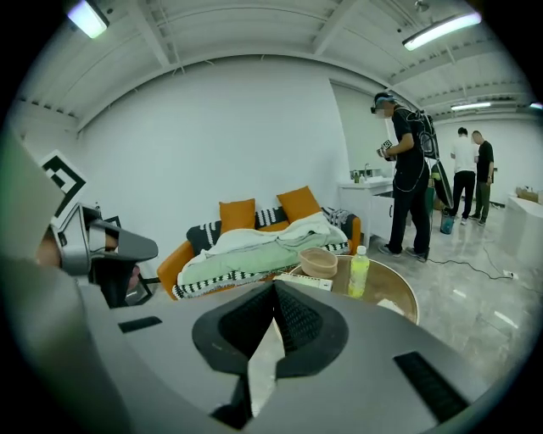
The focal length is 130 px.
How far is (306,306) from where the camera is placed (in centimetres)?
6.6

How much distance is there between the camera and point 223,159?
1255 mm

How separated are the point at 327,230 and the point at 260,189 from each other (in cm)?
82.2

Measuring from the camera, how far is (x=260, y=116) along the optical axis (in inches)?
48.49

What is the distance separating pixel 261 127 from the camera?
4.150 ft

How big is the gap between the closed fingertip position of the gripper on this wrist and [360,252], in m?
0.401

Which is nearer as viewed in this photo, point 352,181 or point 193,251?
point 193,251

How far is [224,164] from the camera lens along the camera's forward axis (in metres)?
1.265

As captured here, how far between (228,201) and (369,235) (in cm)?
167.2

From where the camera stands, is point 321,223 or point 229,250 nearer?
point 229,250

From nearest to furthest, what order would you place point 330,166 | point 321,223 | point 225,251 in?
1. point 225,251
2. point 321,223
3. point 330,166

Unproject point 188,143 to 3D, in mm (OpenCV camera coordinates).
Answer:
(-941, -814, 1127)

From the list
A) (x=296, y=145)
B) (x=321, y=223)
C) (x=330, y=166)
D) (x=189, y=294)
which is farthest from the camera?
(x=330, y=166)

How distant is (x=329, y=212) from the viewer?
1.270 meters

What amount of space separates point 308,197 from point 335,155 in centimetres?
76.2

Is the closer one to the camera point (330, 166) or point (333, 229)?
point (333, 229)

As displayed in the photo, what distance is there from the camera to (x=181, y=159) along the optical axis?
1.148 metres

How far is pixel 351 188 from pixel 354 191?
0.056 meters

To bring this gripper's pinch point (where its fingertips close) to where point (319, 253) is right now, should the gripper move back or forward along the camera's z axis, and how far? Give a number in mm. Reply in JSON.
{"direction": "forward", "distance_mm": 573}

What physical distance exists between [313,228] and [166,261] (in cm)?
127.0

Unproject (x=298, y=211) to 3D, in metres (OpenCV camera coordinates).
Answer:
(0.237, -0.070, 1.309)

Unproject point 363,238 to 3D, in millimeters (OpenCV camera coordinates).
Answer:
(1093, 252, 1401)

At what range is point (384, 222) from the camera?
3.594 ft

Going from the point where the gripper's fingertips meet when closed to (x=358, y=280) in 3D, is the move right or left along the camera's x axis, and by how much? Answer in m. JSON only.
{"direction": "right", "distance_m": 0.305}

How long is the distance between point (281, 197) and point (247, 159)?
1.823 ft

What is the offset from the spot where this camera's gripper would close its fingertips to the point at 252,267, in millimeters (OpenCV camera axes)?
(-153, 292, 753)

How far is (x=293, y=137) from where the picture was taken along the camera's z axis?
53.64 inches
